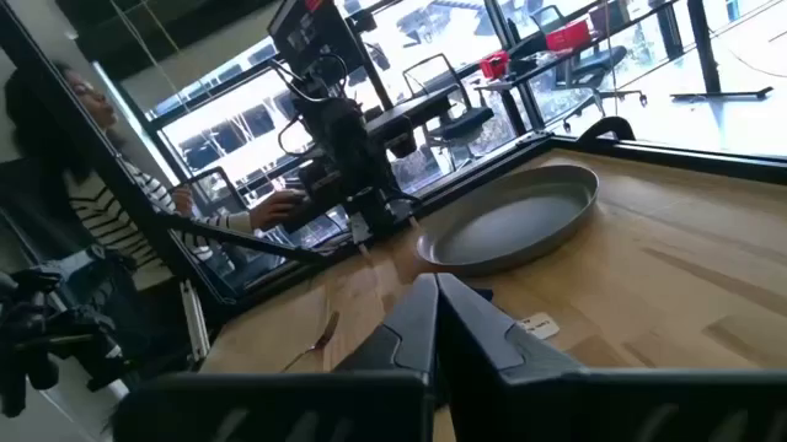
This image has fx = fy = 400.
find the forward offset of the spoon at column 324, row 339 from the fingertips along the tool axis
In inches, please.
13.1 inches
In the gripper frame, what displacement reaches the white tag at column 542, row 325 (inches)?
right 4.7 inches, then down 6.2 inches, then forward 8.2 inches
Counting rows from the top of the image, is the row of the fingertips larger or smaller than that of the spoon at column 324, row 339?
smaller
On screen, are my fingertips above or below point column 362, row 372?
above
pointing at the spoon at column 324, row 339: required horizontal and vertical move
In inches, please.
left 4.3 inches, then down 10.5 inches
